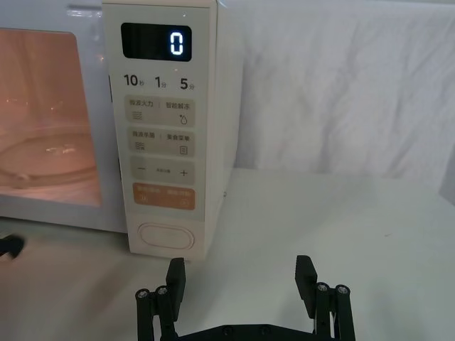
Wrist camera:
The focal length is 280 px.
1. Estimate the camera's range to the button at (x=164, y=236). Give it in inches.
I'd say 11.0 inches.
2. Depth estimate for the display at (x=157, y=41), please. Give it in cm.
Roughly 20.3 centimeters.
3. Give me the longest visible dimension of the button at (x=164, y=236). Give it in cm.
Somewhere around 5.8 centimeters.
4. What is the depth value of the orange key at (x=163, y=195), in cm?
Looks like 25.8 centimeters.
